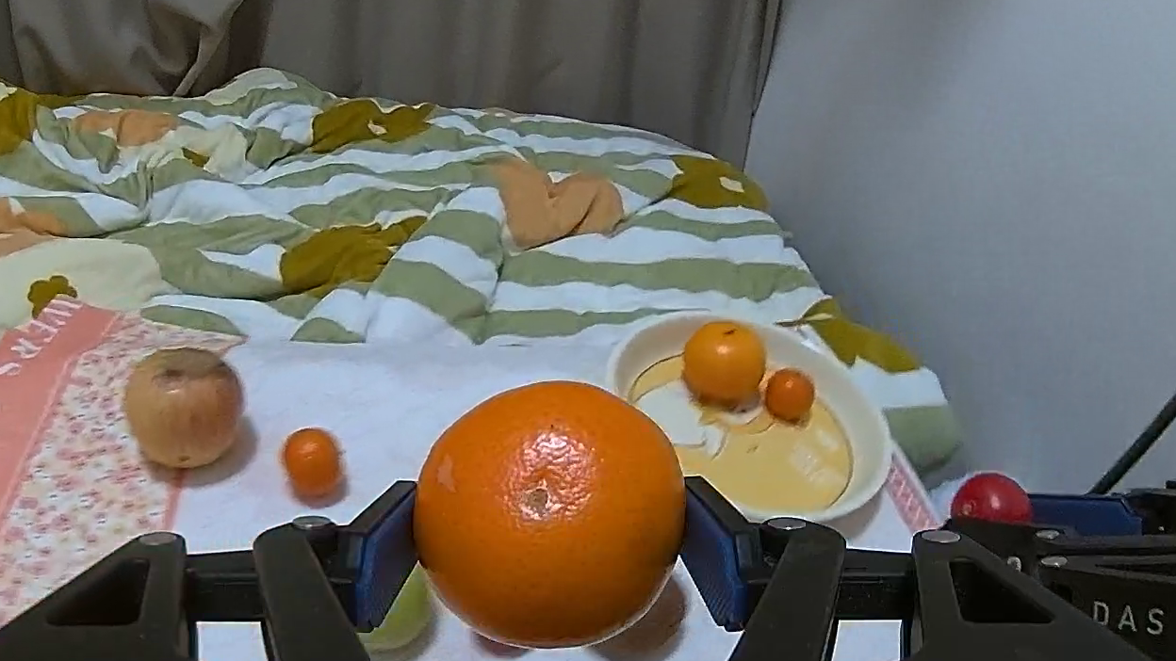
Please tell me the depth of the large orange located at column 548, row 501 as seen from the camera. (in inches)
Answer:
Estimated at 5in.
Estimate the large orange located at column 548, row 501's real width, not how big it looks in the image. (in inches)
Answer:
That'd be about 2in.
At what distance from the camera does the cherry tomato located at column 988, row 496 appear? (in inches)
Answer:
It's 8in away.
